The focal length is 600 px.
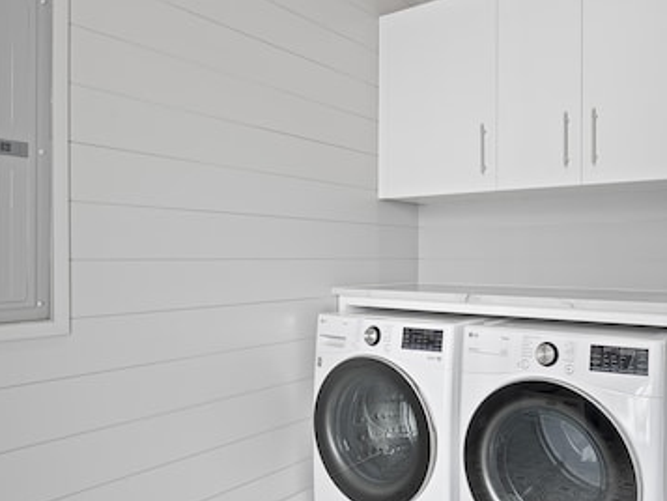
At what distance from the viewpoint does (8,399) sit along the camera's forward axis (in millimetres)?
1585

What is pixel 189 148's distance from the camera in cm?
196

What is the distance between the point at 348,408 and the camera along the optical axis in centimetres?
217

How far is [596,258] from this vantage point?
2313mm

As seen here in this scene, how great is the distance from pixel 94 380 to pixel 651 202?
6.50 ft

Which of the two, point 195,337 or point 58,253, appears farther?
point 195,337

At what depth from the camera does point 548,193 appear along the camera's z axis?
7.68 ft

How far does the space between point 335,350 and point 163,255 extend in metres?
0.66

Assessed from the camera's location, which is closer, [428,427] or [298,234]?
[428,427]

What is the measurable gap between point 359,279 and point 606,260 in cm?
103

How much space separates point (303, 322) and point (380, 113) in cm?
97

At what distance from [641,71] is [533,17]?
1.55ft

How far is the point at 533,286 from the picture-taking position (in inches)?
97.2

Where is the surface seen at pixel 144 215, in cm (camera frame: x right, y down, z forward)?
(-53, -10, 185)

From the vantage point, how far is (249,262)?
2.12 m

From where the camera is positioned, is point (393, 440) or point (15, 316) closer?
point (15, 316)

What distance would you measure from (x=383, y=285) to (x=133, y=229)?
118 centimetres

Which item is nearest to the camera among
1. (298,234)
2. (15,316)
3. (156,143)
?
(15,316)

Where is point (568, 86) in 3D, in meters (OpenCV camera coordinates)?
(0.83, -0.58, 2.02)

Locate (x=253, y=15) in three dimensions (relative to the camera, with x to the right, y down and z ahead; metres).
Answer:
(-0.26, -0.80, 2.14)

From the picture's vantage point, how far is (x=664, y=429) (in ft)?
4.74

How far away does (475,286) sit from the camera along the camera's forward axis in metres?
2.64

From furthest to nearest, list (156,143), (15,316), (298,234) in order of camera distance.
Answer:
(298,234) → (156,143) → (15,316)
